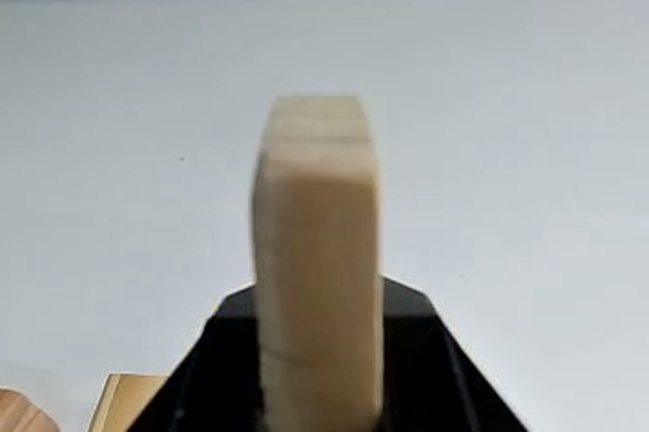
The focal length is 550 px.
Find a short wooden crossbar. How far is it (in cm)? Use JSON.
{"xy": [314, 230], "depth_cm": 5.7}
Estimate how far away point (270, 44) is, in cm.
40.4
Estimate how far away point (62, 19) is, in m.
0.487
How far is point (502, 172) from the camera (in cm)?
26.6
